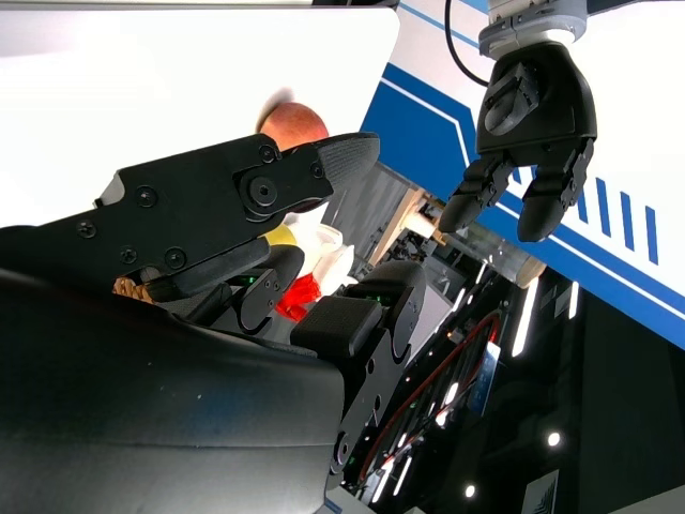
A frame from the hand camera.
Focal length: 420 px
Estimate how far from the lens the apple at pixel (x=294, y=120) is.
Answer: 39.2 centimeters
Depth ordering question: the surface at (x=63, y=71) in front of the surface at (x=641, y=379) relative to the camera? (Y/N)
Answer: Y
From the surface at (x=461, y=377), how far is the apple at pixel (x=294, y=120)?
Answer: 432.1 centimeters
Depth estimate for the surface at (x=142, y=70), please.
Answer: 24.0 centimeters
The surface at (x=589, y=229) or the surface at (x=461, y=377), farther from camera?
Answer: the surface at (x=461, y=377)
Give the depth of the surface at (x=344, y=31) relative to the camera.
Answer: 43.2 centimeters
